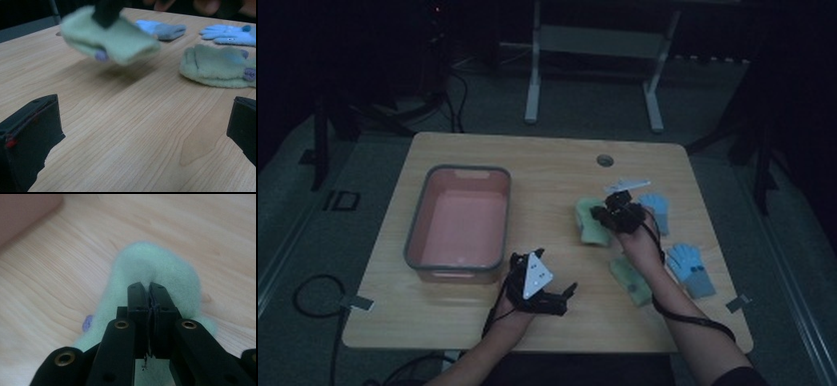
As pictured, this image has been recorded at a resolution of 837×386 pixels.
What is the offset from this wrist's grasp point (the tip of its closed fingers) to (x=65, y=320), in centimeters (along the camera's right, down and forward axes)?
(-7.2, 2.5, 6.2)

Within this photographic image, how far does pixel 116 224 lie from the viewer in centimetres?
23.8

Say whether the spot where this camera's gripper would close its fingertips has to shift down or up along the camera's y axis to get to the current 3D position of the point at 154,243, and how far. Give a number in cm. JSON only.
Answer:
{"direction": "up", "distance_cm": 6.5}

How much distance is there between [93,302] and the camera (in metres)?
0.184

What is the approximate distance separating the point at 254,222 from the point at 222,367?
266mm

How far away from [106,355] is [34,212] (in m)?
0.240

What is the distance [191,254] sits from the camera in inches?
8.34

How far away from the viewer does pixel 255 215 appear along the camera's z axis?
0.798 feet

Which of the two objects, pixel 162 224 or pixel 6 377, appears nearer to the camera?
pixel 6 377

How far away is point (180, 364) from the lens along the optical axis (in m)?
0.065

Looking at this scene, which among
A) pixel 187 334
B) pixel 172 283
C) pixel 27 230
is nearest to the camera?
pixel 187 334

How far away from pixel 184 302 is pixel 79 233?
175 millimetres

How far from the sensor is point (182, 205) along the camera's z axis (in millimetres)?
256

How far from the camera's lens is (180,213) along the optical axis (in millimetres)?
247

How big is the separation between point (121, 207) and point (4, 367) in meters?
0.239

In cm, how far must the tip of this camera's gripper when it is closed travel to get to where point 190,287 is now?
3.6

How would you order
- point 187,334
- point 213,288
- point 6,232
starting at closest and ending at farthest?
point 187,334 → point 213,288 → point 6,232

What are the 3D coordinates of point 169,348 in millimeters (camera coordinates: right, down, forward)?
(17, 25, 73)

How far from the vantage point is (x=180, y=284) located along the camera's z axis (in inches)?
4.60

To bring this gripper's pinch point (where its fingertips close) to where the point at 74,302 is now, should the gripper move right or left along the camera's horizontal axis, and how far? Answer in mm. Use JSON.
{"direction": "left", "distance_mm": 65}

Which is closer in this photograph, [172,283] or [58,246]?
[172,283]

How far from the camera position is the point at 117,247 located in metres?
0.218

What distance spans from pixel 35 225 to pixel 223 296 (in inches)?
10.04

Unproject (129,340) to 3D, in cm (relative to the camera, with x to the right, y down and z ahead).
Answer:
(0.0, 1.7, 5.8)

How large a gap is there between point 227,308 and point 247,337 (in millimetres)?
32

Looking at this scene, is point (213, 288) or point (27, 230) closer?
point (213, 288)

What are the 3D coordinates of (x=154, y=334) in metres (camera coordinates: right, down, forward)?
(0.011, 0.019, 0.074)
